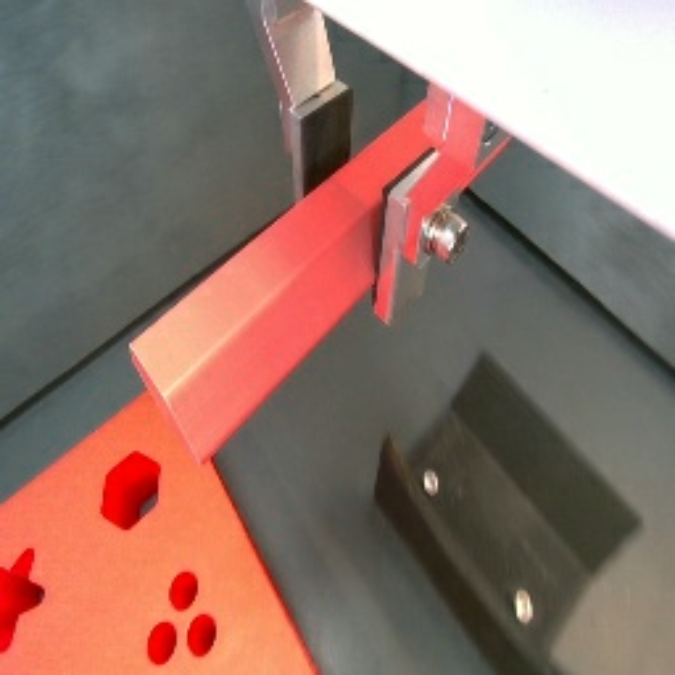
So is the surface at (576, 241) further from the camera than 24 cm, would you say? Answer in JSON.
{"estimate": true}
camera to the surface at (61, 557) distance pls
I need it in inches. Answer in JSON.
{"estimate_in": 8.9}
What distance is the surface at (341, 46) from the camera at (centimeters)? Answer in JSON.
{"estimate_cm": 40.3}
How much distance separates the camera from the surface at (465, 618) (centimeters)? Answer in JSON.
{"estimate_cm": 24.0}
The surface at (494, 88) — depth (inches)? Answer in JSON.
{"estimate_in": 2.8}
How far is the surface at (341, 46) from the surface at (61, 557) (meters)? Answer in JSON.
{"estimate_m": 0.388}
